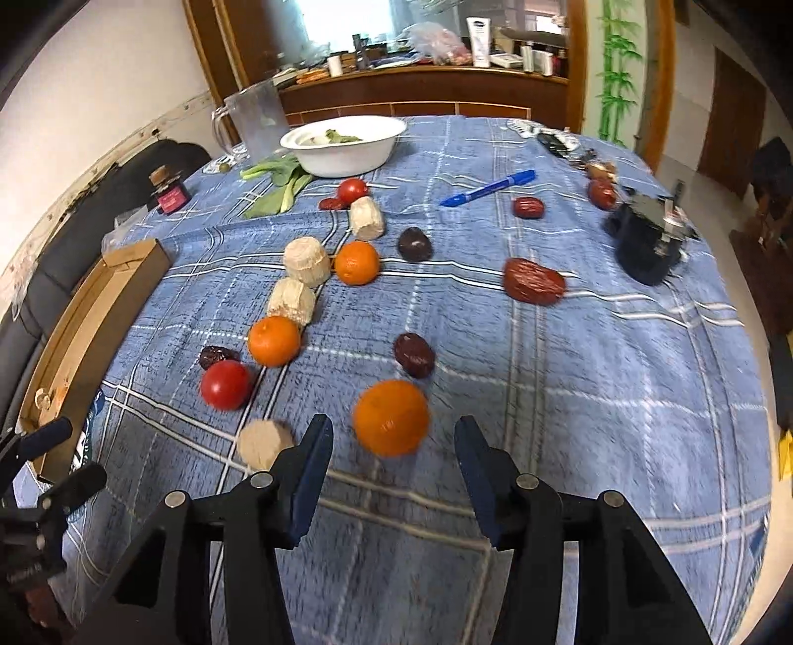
In the image, should the orange at x=392, y=413 move up or down to reach the white bowl at x=323, y=160?
Answer: up
If the robot picked up the orange at x=392, y=413, which way would it have to carry it in the image to reach the dark jar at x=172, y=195, down or up?
Answer: up
Please say whether the white bowl at x=323, y=160 appears left or right of the dark jar in the photo.
Answer: right
To end up at the orange at x=392, y=413, does the white bowl at x=323, y=160 have to move farther from the camera or closer to it?
Answer: closer
Assess: is the orange at x=392, y=413 too wide for a finger spread of 7 cm?
Answer: No
